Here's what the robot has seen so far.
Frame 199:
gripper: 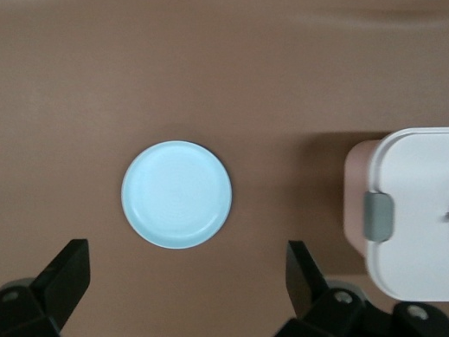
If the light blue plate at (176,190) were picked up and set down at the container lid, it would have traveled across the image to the right.
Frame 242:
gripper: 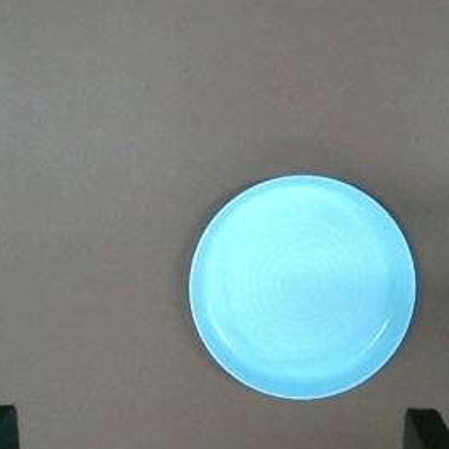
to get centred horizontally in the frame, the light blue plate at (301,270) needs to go left.
